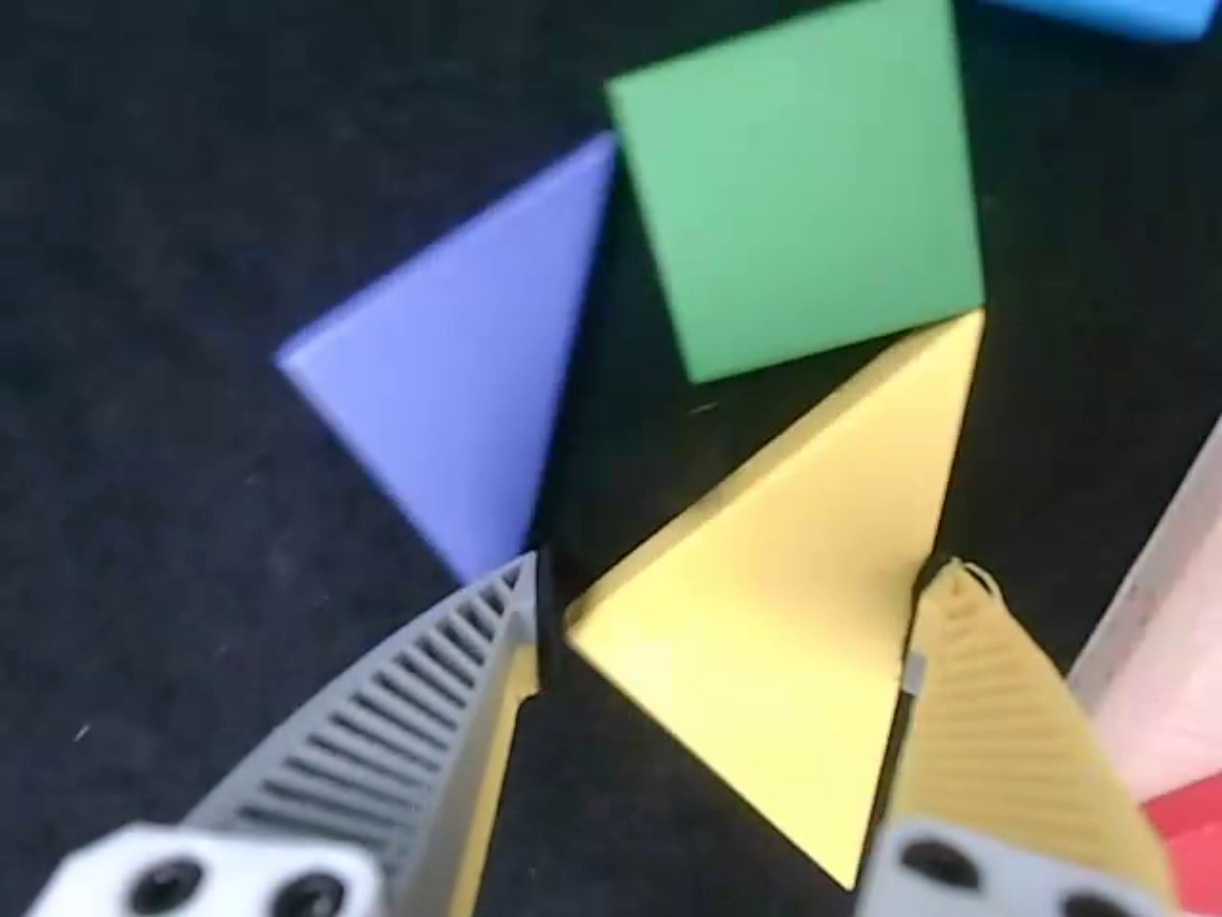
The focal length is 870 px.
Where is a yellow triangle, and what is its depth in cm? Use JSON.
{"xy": [783, 650], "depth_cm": 12.2}
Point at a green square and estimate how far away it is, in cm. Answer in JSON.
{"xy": [802, 180], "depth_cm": 9.6}
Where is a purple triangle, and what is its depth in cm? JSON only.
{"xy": [459, 363], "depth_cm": 10.7}
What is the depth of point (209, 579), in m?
0.124
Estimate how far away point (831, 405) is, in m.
0.113
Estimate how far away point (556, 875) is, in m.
0.148
